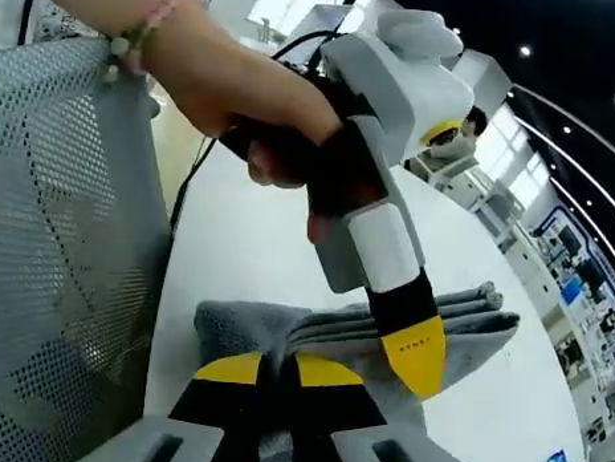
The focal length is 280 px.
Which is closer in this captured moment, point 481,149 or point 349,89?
point 349,89

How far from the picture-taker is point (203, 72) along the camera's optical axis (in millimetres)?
111

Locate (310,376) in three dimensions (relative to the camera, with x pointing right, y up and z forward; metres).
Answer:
(0.002, -0.052, 0.091)

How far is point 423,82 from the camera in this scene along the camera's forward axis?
110mm

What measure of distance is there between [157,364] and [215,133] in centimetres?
14.8

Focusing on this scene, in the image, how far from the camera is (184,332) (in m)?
0.171

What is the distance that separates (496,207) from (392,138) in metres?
2.800

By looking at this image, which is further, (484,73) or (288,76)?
(484,73)

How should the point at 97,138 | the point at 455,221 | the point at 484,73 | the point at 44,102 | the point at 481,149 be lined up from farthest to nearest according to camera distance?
the point at 481,149, the point at 484,73, the point at 455,221, the point at 97,138, the point at 44,102

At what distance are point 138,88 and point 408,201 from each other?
2.137 ft

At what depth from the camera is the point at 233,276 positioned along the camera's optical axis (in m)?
0.230

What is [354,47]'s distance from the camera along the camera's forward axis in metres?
0.109

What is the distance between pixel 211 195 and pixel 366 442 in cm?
27.8

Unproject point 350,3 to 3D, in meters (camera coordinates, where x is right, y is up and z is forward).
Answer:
(0.159, 0.688, 0.641)

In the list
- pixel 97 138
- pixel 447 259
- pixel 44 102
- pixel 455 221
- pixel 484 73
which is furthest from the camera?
pixel 484 73

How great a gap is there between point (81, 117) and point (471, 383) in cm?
47.7

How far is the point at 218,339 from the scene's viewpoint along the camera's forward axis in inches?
6.47

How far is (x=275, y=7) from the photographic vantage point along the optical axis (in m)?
2.577

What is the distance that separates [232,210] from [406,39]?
23.7cm

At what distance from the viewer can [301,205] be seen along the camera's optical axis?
1.226ft

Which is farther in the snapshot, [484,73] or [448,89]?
[484,73]

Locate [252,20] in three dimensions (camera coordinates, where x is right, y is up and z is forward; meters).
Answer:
(-0.586, 2.557, 2.650)

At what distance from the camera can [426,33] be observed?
3.88 inches
